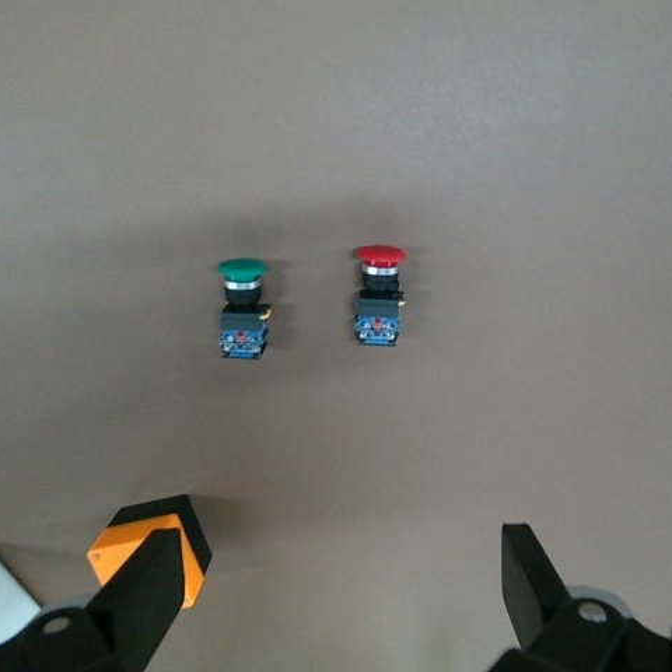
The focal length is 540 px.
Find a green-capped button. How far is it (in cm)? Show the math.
Pixel: (233, 269)
Edge pixels: (219, 270), (266, 270)
Span in the image = 266 − 219 = 47 px
Real span ≈ 3.7 cm
Depth = focal length × real span / span in the image = 540 × 3.7 / 47 = 42.5 cm
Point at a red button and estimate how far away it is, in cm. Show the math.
Pixel: (377, 255)
Edge pixels: (357, 256), (405, 256)
Span in the image = 405 − 357 = 48 px
Real span ≈ 3.8 cm
Depth = focal length × real span / span in the image = 540 × 3.8 / 48 = 42.8 cm
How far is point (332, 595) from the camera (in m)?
0.56
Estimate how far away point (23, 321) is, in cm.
46.7
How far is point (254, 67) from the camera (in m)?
0.41
